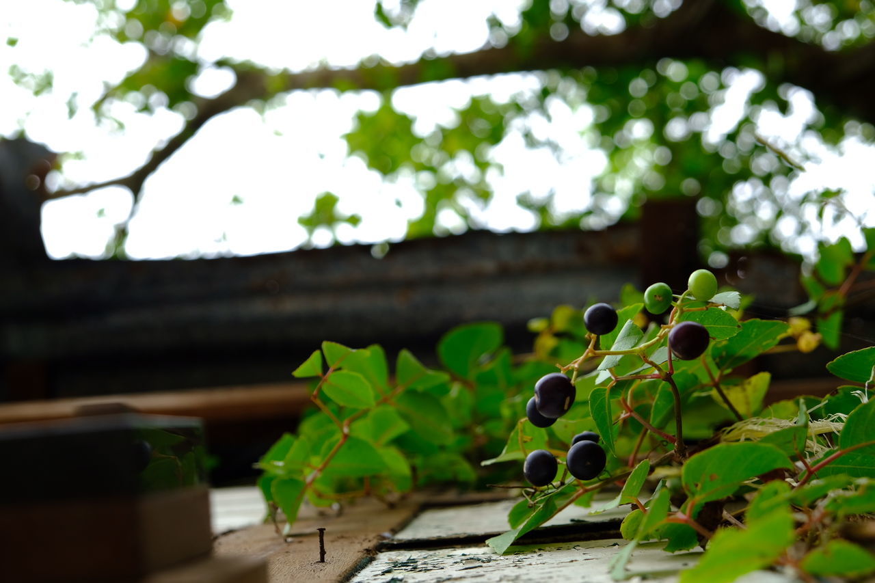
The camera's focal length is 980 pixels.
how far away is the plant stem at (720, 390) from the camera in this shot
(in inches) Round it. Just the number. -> 12
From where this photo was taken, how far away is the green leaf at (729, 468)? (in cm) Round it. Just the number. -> 23
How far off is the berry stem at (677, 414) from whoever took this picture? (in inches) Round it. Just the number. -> 10
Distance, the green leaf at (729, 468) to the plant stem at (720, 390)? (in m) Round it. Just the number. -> 0.07
